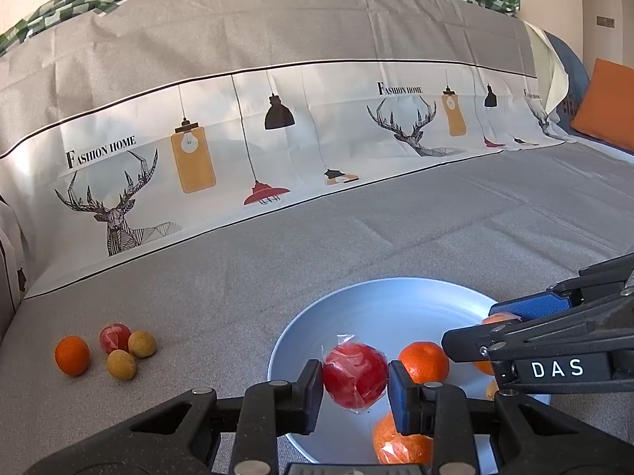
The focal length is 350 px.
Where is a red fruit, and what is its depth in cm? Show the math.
Location: (355, 370)
Edges: (350, 408), (359, 343)
Apparent size = √((359 - 350)² + (408 - 343)²) = 66 px
Physical size ≈ 2.9 cm
Depth = focal length × physical size / apparent size = 350 × 2.9 / 66 = 15.4 cm
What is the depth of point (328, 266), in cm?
39.1
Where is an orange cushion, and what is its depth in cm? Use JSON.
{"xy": [633, 110], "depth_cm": 90.9}
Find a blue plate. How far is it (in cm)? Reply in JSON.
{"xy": [388, 313], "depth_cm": 31.1}
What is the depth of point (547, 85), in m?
0.993
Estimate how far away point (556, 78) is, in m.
0.984
